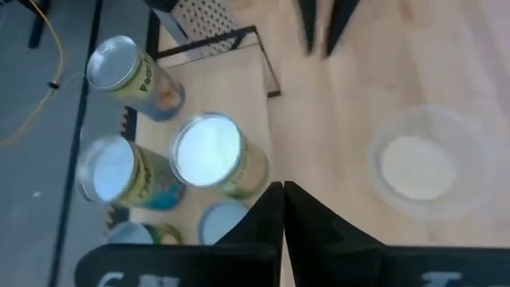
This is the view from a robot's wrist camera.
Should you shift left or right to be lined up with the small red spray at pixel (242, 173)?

I can't see the small red spray here.

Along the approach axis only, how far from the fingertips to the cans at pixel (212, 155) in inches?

4.0 inches

